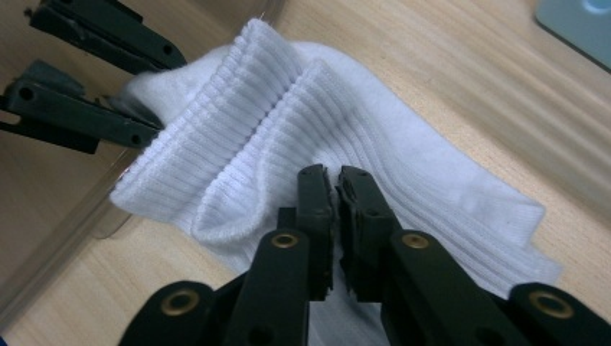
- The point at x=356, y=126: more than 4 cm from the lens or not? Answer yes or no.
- Yes.
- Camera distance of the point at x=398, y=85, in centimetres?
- 12.4 cm.
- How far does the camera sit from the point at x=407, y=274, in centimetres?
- 5.9 cm.
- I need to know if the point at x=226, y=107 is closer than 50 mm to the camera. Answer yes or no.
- No.
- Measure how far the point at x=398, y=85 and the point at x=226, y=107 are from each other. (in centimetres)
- 7.4 cm.
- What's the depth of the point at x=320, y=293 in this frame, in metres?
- 0.073 m.
